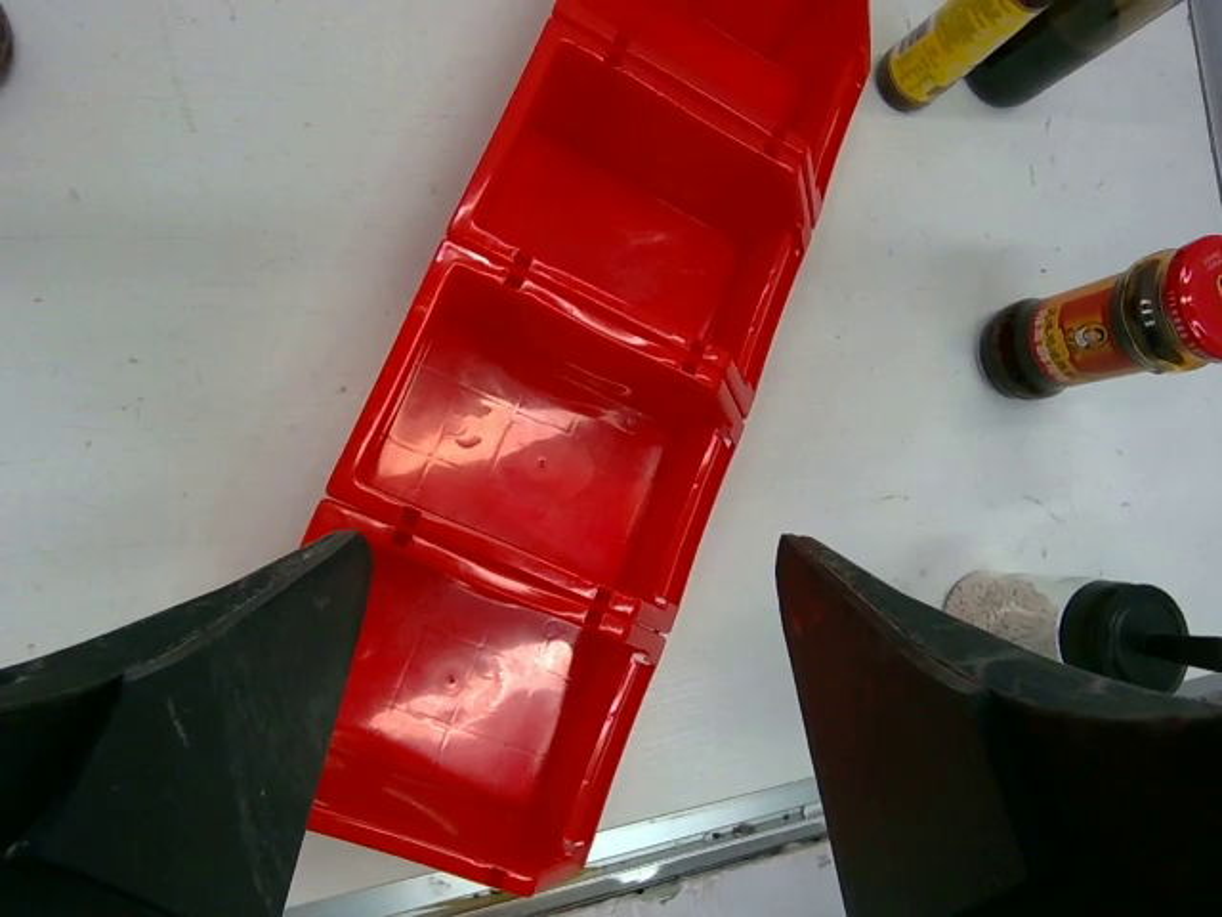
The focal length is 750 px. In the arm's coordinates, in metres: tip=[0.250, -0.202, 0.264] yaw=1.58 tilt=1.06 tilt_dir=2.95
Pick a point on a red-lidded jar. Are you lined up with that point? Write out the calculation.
Red-lidded jar: at (1148, 319)
Going straight down, the gripper lands at: (448, 558)
Offset right in the picture ≈ 0.349 m
Offset up in the picture ≈ 0.127 m
Picture right, in the arm's axes = (cos(yaw), sin(yaw)) = (cos(1.58), sin(1.58)) = (-0.009, 1.000)
Picture up, in the arm's axes = (-sin(yaw), cos(yaw)) = (-1.000, -0.009)
Move = offset right · picture right + offset up · picture up = 0.349 · (-0.009, 1.000) + 0.127 · (-1.000, -0.009) = (-0.130, 0.348) m
Goal = tip + move = (0.250, -0.202) + (-0.130, 0.348) = (0.120, 0.146) m
Length of the move = √((-0.130)² + 0.348²) = 0.371 m
Lined up (within 0.02 m)? 0.371 ≥ 0.02, so no
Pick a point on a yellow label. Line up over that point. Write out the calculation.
Yellow label: at (940, 46)
Going straight down, the gripper lands at: (448, 558)
Offset right in the picture ≈ 0.280 m
Offset up in the picture ≈ 0.305 m
Picture right, in the arm's axes = (cos(yaw), sin(yaw)) = (cos(1.58), sin(1.58)) = (-0.009, 1.000)
Picture up, in the arm's axes = (-sin(yaw), cos(yaw)) = (-1.000, -0.009)
Move = offset right · picture right + offset up · picture up = 0.280 · (-0.009, 1.000) + 0.305 · (-1.000, -0.009) = (-0.308, 0.277) m
Goal = tip + move = (0.250, -0.202) + (-0.308, 0.277) = (-0.058, 0.075) m
Length of the move = √((-0.308)² + 0.277²) = 0.414 m
Lined up before moving (within 0.02 m)? 0.414 ≥ 0.02, so no
